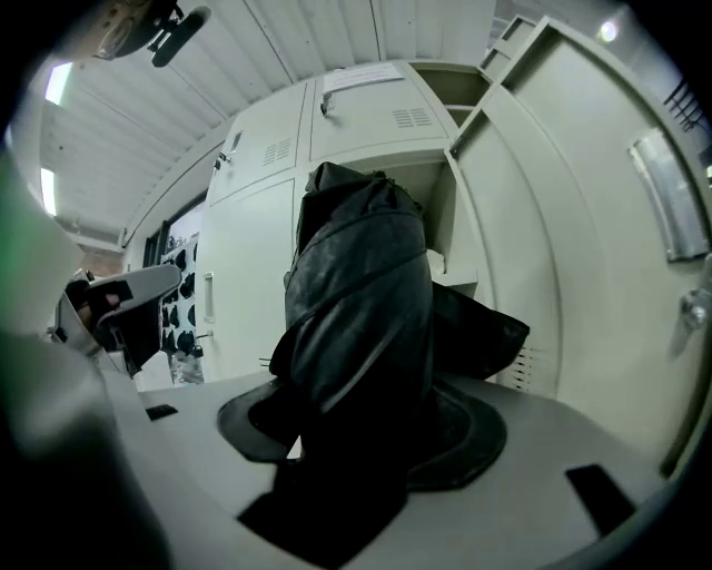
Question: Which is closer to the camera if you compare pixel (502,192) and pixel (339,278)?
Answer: pixel (339,278)

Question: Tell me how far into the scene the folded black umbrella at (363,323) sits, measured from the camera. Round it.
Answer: 3 inches

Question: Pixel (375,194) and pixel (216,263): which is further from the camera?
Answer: pixel (216,263)

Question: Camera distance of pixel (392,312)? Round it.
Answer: 3 inches

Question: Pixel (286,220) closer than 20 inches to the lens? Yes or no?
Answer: yes

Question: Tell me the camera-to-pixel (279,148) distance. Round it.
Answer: 12 inches

